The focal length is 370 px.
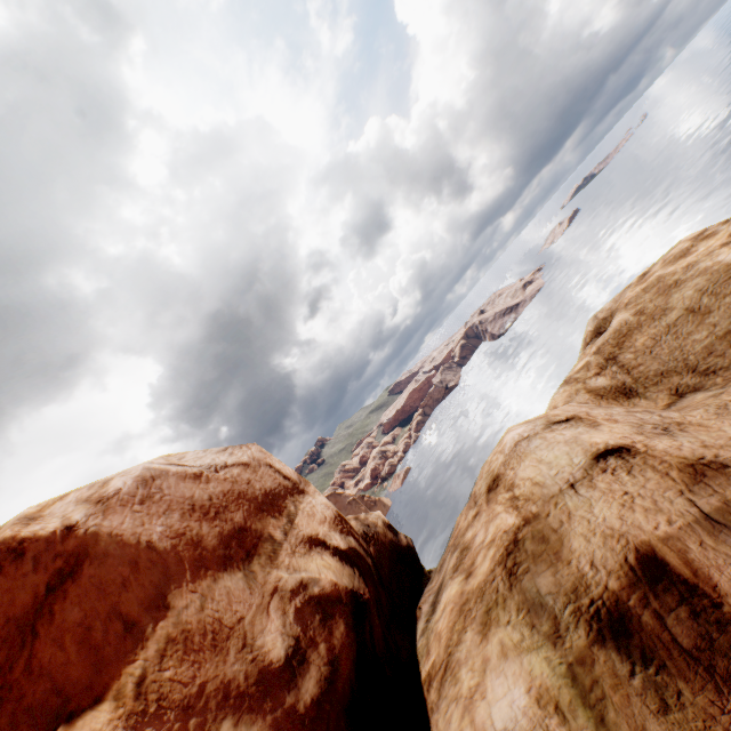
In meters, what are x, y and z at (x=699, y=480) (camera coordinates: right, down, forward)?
(2.32, 0.80, 2.54)

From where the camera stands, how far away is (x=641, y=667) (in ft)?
6.81

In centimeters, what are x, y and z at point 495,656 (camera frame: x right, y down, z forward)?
(93, 208, 262)

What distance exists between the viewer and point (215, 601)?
2768mm

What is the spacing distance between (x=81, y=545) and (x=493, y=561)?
332 cm

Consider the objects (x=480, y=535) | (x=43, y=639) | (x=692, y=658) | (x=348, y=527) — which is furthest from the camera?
(x=348, y=527)

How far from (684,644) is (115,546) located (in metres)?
3.78

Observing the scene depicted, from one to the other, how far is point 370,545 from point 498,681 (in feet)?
6.41

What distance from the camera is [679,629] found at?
204 centimetres

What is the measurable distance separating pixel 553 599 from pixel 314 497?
2778 millimetres

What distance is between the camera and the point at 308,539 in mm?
3623

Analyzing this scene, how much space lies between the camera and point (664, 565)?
2197mm

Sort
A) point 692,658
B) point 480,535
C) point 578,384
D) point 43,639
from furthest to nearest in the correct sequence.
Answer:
point 578,384, point 480,535, point 43,639, point 692,658

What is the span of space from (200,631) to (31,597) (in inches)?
45.7

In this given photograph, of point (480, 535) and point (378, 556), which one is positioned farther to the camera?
point (378, 556)

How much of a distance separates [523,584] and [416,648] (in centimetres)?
141

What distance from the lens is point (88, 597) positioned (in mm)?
2541

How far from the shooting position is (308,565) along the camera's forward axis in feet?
10.7

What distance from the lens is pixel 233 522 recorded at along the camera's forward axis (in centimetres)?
345

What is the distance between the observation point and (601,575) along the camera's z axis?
2.43 meters

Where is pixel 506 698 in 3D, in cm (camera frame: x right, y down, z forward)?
(91, 214, 235)

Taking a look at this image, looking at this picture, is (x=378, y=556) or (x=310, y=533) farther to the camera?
(x=378, y=556)

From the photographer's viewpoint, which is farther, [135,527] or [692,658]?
[135,527]
